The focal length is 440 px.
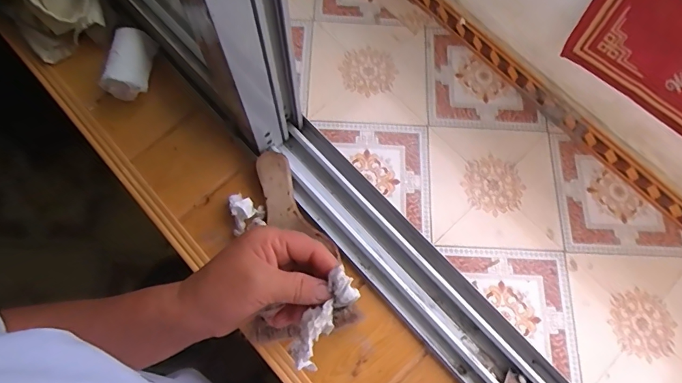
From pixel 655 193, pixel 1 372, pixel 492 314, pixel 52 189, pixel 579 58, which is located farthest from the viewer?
pixel 52 189

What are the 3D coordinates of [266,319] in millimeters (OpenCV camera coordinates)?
(-71, 123, 424)

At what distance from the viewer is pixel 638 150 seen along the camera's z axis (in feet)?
4.42

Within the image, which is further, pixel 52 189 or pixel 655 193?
pixel 52 189

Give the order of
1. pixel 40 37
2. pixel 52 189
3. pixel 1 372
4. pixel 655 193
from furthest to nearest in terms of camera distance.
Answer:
pixel 52 189
pixel 655 193
pixel 40 37
pixel 1 372

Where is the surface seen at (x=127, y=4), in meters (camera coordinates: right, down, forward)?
(-0.248, -0.217, 0.515)

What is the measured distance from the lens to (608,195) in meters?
1.43

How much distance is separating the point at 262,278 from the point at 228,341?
0.93 m

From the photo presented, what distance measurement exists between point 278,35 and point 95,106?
290 millimetres

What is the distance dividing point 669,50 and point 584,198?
0.52 meters

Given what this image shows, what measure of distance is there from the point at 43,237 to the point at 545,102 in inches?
70.25

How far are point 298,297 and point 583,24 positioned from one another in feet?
3.93

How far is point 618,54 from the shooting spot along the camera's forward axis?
45.37 inches

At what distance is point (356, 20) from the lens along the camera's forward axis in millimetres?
1650

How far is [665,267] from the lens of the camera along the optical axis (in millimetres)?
1359

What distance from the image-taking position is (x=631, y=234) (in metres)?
1.40

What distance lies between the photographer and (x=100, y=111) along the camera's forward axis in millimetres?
522

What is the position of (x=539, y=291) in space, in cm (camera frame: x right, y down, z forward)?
(59.3, 29.9, 132.9)

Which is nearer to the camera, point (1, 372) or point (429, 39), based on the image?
point (1, 372)

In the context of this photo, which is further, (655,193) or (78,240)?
(78,240)

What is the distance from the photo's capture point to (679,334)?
131.0cm

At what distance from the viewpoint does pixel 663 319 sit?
1318 mm

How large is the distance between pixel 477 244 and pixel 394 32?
81.7 cm
